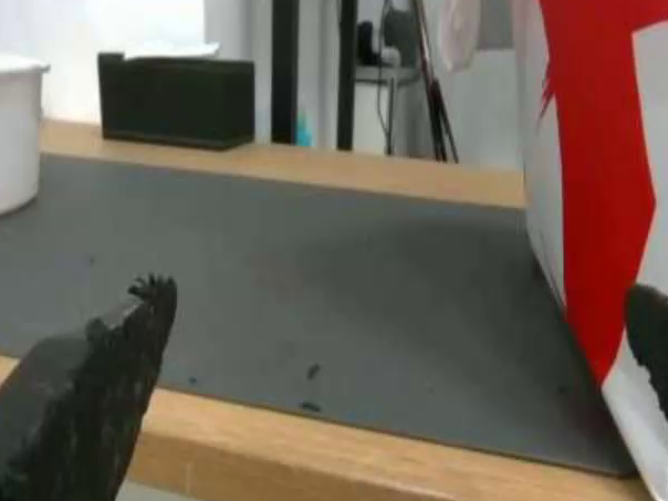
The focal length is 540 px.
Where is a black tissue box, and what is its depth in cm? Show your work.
Pixel: (166, 101)
Endpoints: (99, 97), (254, 106)
Apparent span = √((254 − 99)² + (106 − 97)²) = 155 px
Physical span ≈ 22.8 cm
Distance = focal length × physical span ÷ apparent span = 540 × 22.8 ÷ 155 = 79.4 cm
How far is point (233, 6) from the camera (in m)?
0.970
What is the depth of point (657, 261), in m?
0.200
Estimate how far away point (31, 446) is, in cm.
7.5
